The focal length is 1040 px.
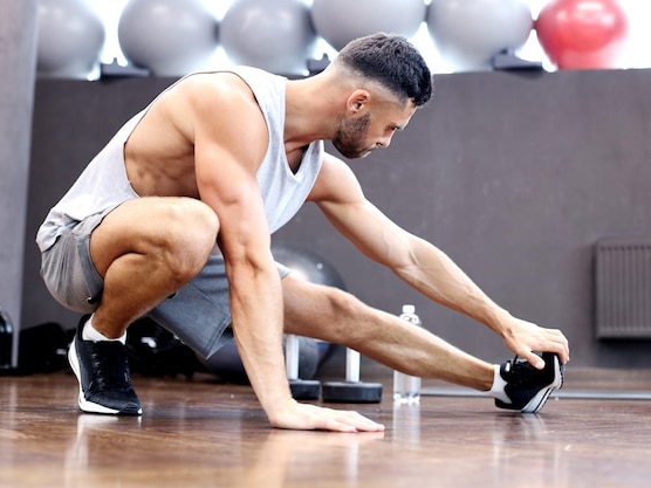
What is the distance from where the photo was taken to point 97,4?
5477mm

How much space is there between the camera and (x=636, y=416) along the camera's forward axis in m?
2.35

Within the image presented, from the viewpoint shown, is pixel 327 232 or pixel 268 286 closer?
pixel 268 286

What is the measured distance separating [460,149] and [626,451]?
372cm

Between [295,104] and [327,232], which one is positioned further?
[327,232]

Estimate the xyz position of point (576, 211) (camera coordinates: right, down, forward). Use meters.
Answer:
(1.20, -0.16, 4.96)

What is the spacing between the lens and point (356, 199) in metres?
2.35

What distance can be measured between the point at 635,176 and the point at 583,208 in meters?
0.28

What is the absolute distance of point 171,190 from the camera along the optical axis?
2070 mm

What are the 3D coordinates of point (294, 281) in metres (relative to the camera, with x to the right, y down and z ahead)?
(-0.07, 0.08, 2.30)

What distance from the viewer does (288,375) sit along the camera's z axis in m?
3.20

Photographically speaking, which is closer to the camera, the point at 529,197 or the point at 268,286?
the point at 268,286

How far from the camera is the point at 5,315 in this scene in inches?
166

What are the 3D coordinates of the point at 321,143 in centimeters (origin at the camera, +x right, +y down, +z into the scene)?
(-1, -21, 213)

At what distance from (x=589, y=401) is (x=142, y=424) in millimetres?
1651

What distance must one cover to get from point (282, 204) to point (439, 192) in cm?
309

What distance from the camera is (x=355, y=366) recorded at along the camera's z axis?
3.03 meters

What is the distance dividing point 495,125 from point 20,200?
2.31 meters

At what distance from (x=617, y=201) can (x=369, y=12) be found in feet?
4.85

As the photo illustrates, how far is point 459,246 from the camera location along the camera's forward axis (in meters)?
5.07

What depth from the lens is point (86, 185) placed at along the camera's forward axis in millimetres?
2141
